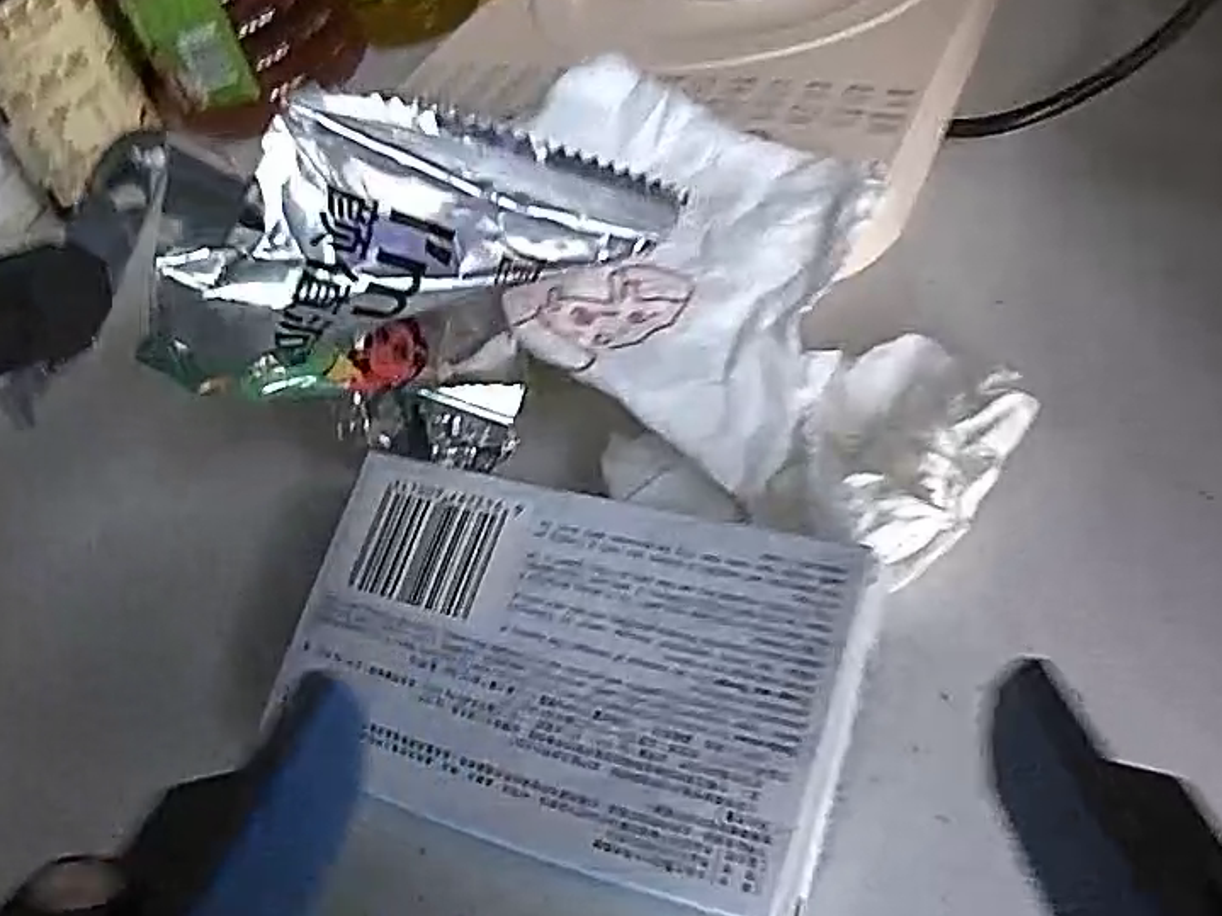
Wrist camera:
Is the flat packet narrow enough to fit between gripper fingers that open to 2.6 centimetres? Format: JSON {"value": false}
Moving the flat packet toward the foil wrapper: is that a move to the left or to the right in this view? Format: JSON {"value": "left"}
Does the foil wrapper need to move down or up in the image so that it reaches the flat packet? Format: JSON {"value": "down"}
